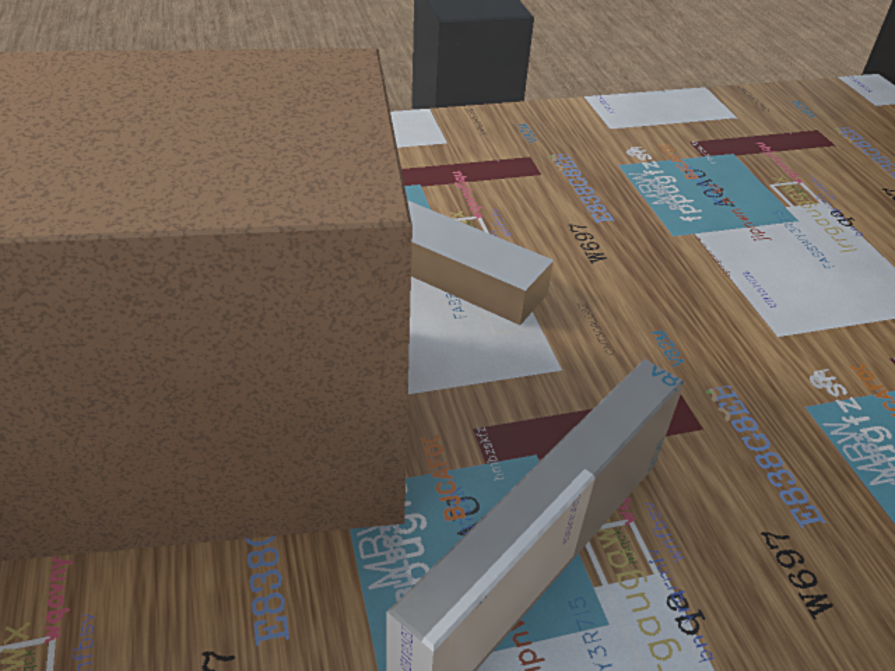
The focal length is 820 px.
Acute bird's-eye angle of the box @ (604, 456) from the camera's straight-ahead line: 38 deg
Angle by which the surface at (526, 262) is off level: 0 deg
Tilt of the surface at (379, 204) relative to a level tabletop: 0 deg
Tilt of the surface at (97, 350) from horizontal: 90 deg
